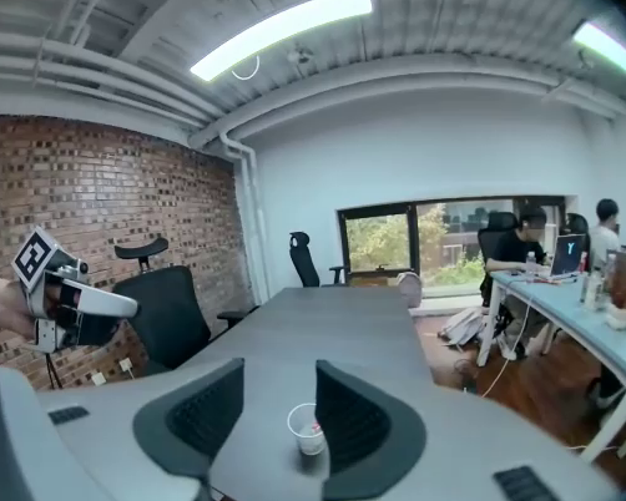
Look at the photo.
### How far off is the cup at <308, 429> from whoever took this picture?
0.3 m

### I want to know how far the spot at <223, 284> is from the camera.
2.1 m

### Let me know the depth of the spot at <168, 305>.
0.9 m

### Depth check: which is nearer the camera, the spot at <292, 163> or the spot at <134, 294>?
The spot at <134, 294>

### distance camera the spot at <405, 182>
2.1 m

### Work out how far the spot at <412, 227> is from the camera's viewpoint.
2.2 m

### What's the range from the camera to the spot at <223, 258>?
2.2 m

